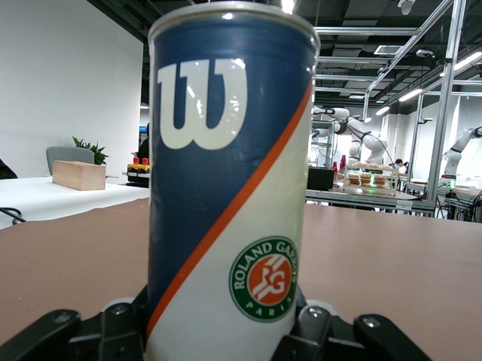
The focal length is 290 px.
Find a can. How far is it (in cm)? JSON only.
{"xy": [233, 64], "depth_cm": 9.2}
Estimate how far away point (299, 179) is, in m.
0.106
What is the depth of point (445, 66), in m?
1.517
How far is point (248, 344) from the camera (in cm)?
10.2
